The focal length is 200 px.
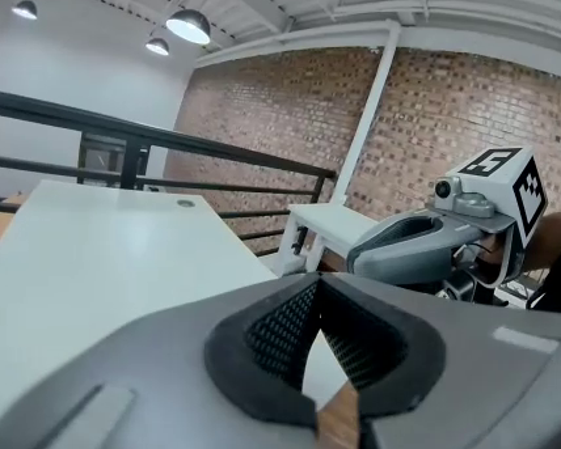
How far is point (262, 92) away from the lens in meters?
2.493

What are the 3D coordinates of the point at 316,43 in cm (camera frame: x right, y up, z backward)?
(35.9, 220.9, -176.1)

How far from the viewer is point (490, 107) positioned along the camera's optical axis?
0.800 m

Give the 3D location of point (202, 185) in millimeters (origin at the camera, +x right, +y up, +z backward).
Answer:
(-410, 191, -1010)

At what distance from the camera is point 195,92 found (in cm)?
416.6

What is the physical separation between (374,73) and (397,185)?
3.790 ft

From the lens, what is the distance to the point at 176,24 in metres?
1.241

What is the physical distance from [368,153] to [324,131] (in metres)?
0.576

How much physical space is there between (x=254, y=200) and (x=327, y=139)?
133.1 centimetres

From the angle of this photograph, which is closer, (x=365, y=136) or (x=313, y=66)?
(x=365, y=136)

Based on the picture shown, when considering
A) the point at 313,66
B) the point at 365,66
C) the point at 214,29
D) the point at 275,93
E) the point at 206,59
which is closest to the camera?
the point at 365,66

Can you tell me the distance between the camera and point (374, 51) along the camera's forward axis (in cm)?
134.9

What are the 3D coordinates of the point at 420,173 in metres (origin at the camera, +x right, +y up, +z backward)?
(1.117, 0.372, -1.300)

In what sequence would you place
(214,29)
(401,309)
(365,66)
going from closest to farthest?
(401,309) < (365,66) < (214,29)

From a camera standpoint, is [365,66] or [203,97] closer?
[365,66]

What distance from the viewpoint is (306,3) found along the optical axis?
4.961 ft

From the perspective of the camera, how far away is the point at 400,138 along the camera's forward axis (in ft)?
4.472

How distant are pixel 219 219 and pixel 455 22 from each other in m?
2.476

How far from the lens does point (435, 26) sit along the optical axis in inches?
34.01

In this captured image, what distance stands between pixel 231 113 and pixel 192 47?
296.5 cm

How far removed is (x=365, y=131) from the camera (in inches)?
56.67

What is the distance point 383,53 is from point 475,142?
1.267 metres

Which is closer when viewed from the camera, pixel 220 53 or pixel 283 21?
pixel 283 21
